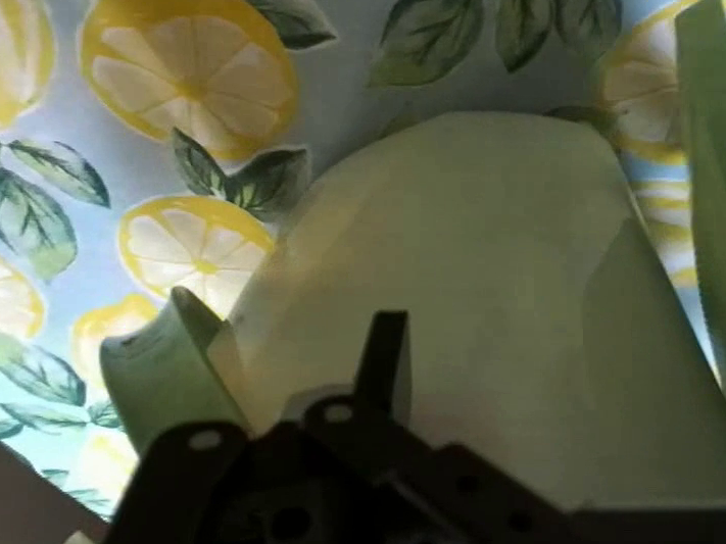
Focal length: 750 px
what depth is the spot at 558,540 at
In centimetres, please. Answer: About 7.9 centimetres.
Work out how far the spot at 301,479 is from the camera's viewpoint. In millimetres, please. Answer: About 115 millimetres.
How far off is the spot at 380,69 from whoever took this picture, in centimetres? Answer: About 29.0 centimetres.
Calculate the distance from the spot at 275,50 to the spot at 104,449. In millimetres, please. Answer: About 289 millimetres.
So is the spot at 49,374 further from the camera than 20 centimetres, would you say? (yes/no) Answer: Yes.
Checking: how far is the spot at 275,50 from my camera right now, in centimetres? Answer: About 29.1 centimetres.
